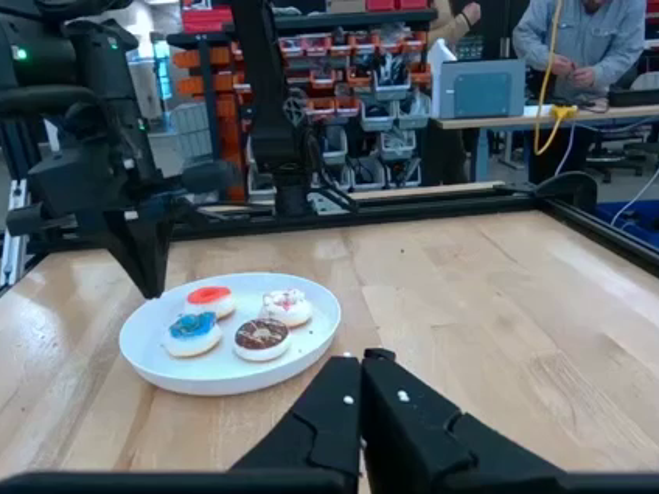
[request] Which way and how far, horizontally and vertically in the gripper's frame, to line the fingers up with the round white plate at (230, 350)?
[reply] The gripper should go 3.1in to the left and 6.1in down.
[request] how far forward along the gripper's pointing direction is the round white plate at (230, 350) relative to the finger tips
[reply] 11.5in.
